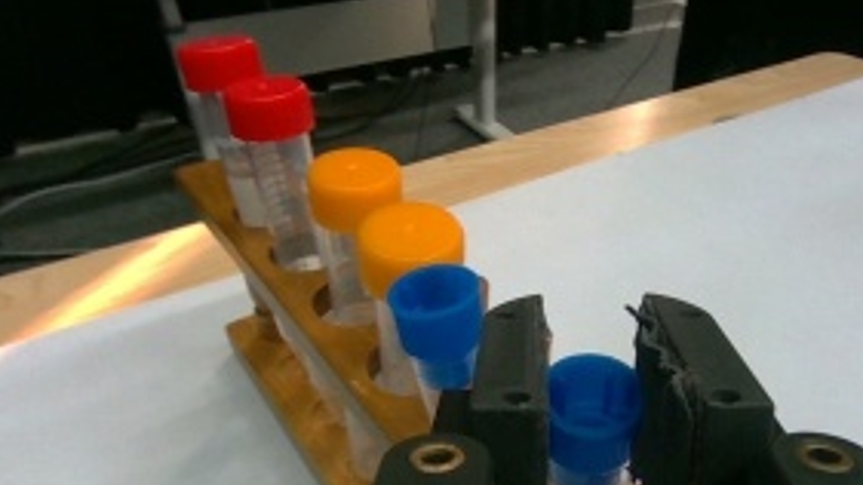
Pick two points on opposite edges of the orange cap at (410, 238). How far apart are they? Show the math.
Physical size ≈ 2.1 cm
Endpoints: (360, 261), (456, 219)
Size in pixels = √((456 - 360)² + (261 - 219)²) = 105 px
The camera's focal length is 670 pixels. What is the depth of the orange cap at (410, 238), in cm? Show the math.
Distance from the camera = focal length · physical size / size in pixels = 670 · 2.1 / 105 = 13.4 cm
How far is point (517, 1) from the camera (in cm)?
230.3
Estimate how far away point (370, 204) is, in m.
0.146
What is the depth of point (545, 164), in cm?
48.1
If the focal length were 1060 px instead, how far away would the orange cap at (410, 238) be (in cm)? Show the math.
Distance from the camera = focal length · physical size / size in pixels = 1060 · 2.1 / 105 = 21.2 cm
